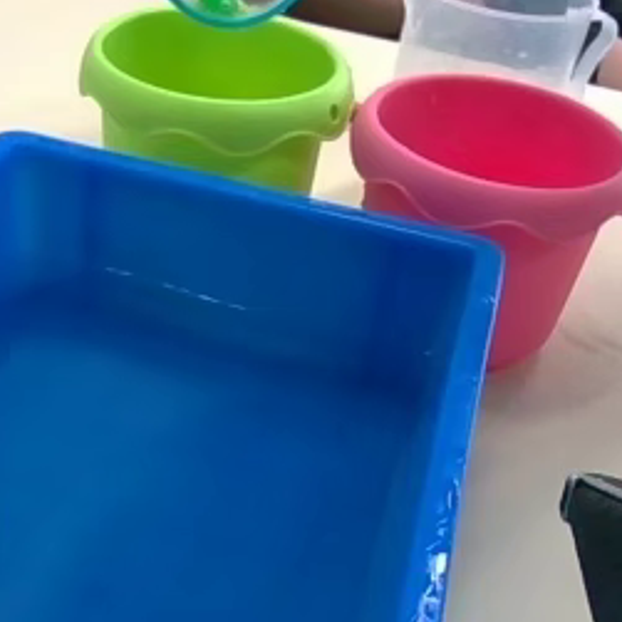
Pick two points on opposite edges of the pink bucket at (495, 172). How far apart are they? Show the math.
True size ≈ 10.6 cm
Edge pixels: (423, 78), (576, 276)
Size in pixels = sqrt((576 - 423)^2 + (276 - 78)^2) = 250 px
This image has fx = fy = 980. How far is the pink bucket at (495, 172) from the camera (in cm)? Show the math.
Depth = focal length * true size / size in pixels = 980 * 10.6 / 250 = 41.6 cm
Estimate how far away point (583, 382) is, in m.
0.411
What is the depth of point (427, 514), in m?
0.230
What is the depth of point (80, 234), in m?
0.368
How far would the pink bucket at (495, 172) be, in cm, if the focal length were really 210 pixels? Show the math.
Depth = focal length * true size / size in pixels = 210 * 10.6 / 250 = 8.9 cm
